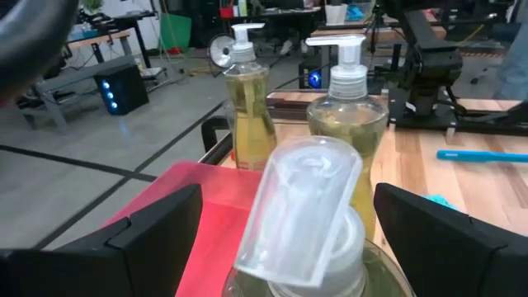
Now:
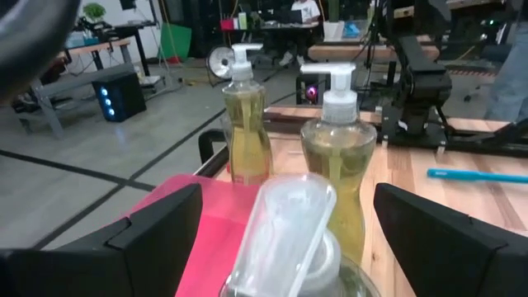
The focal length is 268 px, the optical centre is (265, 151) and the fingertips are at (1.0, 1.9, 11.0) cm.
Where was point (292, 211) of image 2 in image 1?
[309, 178]
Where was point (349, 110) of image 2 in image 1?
[358, 85]
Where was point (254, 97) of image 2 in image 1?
[257, 79]
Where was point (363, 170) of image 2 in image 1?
[374, 150]
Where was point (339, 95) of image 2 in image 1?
[348, 69]
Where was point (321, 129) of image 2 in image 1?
[329, 106]
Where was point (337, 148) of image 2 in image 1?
[346, 125]
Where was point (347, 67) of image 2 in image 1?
[356, 37]
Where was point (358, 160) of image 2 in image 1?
[368, 138]
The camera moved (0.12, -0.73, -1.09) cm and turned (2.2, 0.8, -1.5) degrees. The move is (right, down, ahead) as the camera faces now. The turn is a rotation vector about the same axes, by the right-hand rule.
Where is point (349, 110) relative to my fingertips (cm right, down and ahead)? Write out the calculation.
Match in image 1: (358, 85)
Lens distortion: small
With the camera's turn undone = (358, 85) rotated by (-2.2, -0.8, 1.5) degrees = (355, 98)
Parallax in y = 98 - 110 = -12 px
Pixels from centre = 98 - 151 = -53 px
Depth = (focal length × move down - pixels from centre × move ahead) / parallax = (268 × (-0.73) - (-53) × (-1.09)) / (-12) = (-195.64 - 57.77) / (-12) = -253.41 / (-12) = 21.1 cm
Right of the camera = (x - centre x) × depth / focal length = (349 - 265) × 21.1 / 268 = 6.6 cm
Down from the camera = (y - centre y) × depth / focal length = (110 - 151) × 21.1 / 268 = -3.2 cm
From the fingertips = (right, down, depth) - fingertips = (6.6, -3.2, 21.1) - (1.0, 1.9, 11.0) = (5.6, -5.1, 10.1) cm
Between the fingers? no
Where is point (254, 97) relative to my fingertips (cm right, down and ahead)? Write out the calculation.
Match in image 1: (257, 79)
Lens distortion: small
With the camera's turn undone = (257, 79) rotated by (-2.2, -0.8, 1.5) degrees = (255, 90)
Parallax in y = 90 - 97 = -7 px, too small to triangulate
Estimated depth ≈ 36.0 cm
Right of the camera = (x - centre x) × depth / focal length = (254 - 265) × 36.0 / 268 = -1.5 cm
Down from the camera = (y - centre y) × depth / focal length = (97 - 151) × 36.0 / 268 = -7.3 cm
From the fingertips = (right, down, depth) - fingertips = (-1.5, -7.3, 36.0) - (1.0, 1.9, 11.0) = (-2.5, -9.2, 25.0) cm
Between the fingers? no
